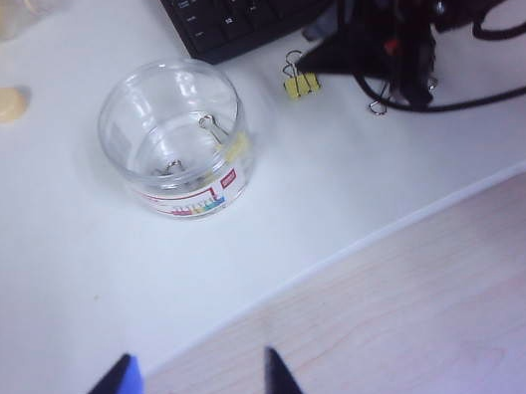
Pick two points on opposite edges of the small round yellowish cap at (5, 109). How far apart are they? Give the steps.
Physical span ≈ 3.2 cm
Edge pixels: (5, 88), (5, 121)
Span in the image = 121 - 88 = 33 px
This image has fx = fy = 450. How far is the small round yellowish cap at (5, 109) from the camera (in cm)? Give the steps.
Distance from the camera = focal length × physical span / span in the image = 450 × 3.2 / 33 = 43.6 cm
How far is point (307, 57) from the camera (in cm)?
31.8
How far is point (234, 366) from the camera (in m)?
0.345
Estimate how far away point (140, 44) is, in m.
0.431
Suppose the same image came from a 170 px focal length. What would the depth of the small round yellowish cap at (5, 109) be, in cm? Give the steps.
Distance from the camera = focal length × physical span / span in the image = 170 × 3.2 / 33 = 16.5 cm
